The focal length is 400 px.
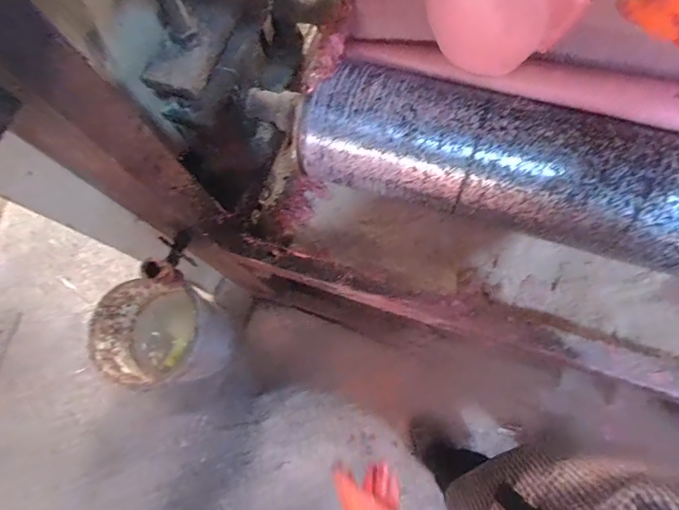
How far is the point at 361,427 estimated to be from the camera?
51.07 inches

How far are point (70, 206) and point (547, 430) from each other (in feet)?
4.489

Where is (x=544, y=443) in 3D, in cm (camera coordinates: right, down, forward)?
(63.3, 57.9, 123.8)

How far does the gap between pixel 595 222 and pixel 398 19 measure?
1.492 feet

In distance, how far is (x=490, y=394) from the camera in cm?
129.8

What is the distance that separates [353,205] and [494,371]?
0.768 m

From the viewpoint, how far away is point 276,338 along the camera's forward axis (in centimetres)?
135.3

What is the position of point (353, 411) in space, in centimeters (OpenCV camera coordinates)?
(4.6, 50.8, 131.0)

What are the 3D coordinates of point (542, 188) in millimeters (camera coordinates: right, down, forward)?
(302, -99, 596)

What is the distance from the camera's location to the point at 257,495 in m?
1.306

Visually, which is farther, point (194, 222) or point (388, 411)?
point (388, 411)

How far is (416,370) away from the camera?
1305mm

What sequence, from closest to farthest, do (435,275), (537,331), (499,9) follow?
(499,9) < (537,331) < (435,275)

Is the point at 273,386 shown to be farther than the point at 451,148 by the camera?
Yes

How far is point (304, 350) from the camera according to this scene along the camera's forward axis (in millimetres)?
1341

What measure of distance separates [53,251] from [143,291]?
646 mm

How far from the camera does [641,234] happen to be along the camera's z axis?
1.927 ft

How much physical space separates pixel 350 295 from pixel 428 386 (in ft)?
2.287

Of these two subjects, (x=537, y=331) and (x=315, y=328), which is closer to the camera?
(x=537, y=331)

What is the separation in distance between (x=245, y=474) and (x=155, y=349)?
0.491 meters

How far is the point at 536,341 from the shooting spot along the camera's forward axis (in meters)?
0.678

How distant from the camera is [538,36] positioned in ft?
1.644

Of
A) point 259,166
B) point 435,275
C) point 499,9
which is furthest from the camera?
point 435,275
